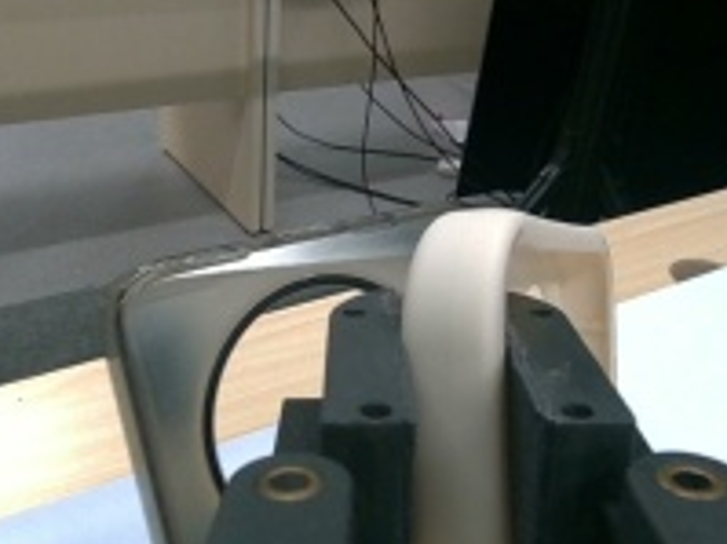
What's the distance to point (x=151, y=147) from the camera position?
Somewhere near 7.2 feet.
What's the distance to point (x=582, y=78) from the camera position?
Somewhere near 4.8 feet.
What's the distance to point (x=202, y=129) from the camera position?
Somewhere near 6.3 feet.
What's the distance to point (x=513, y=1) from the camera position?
Somewhere near 4.6 feet.
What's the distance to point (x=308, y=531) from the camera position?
Somewhere near 0.2 feet.
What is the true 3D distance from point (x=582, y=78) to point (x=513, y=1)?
Estimated: 0.6 feet.
